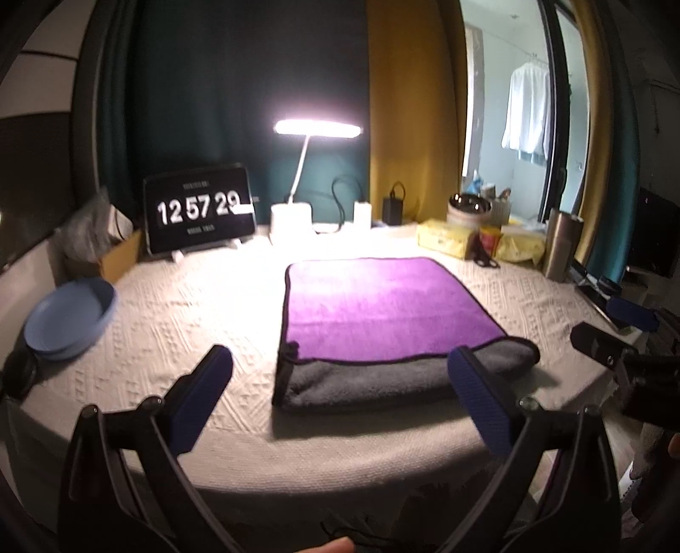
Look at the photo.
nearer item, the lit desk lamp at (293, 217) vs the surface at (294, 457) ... The surface at (294, 457).
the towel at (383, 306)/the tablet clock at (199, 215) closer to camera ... The towel.
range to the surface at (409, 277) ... 43.6 centimetres.
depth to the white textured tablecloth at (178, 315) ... 31.3 centimetres.
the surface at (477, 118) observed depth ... 185.5 centimetres.
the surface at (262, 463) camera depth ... 16.0 centimetres.
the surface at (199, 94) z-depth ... 42.1 centimetres.
